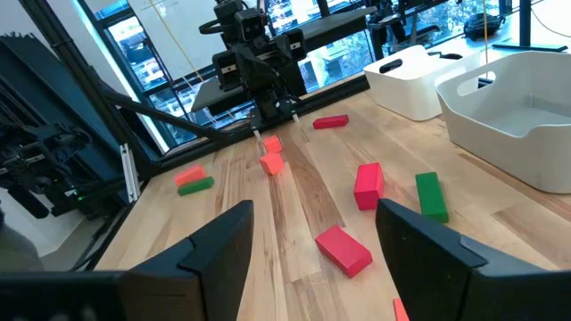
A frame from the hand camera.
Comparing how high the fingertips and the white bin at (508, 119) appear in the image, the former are lower.
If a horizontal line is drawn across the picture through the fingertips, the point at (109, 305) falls below it.
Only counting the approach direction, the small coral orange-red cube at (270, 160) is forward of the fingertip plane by 40 cm.
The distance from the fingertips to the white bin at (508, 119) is 43 cm.
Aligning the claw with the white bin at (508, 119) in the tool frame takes 30 cm right and 3 cm down.
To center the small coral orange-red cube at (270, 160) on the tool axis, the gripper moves 5 cm left and 13 cm down.
